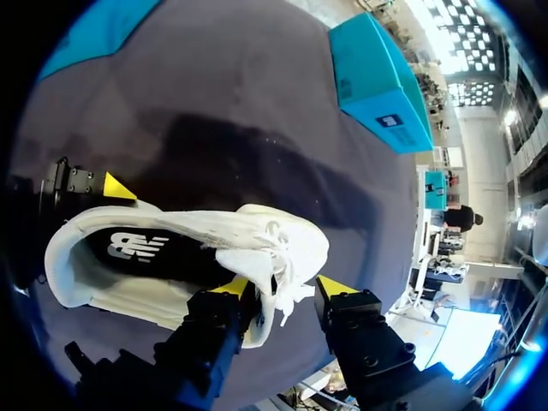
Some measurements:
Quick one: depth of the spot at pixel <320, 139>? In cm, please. 28.3
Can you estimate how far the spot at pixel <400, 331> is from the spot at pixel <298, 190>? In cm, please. 395.1
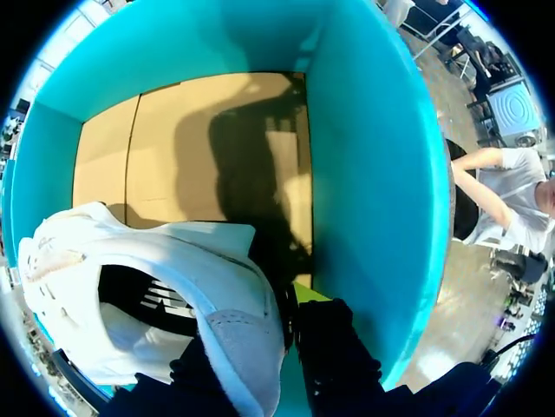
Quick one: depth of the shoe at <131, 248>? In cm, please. 7.3
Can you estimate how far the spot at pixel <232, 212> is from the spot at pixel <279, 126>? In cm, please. 9.4
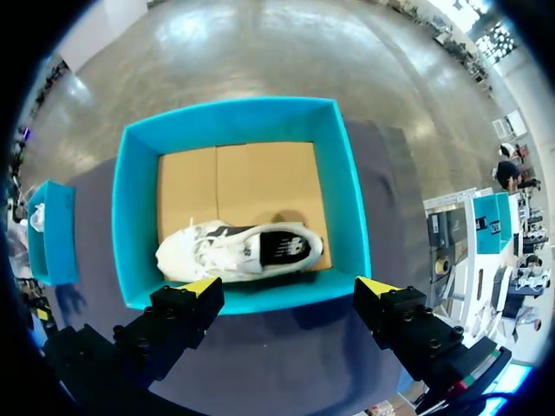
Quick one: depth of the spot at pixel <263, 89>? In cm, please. 126.5
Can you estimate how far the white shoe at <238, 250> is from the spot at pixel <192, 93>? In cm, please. 163.1
